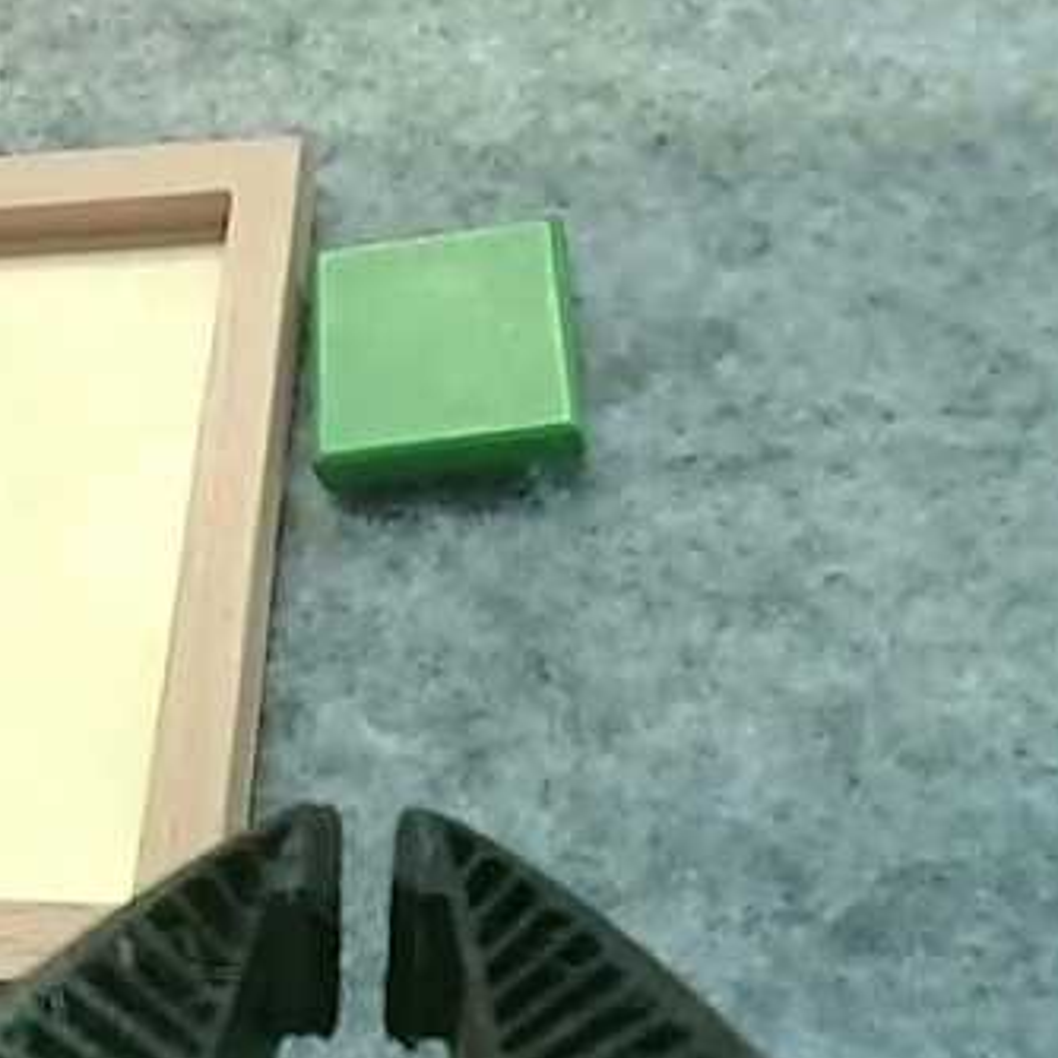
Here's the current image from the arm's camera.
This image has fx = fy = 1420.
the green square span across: 1.3 inches
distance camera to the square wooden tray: 8.2 inches
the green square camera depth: 7.4 inches
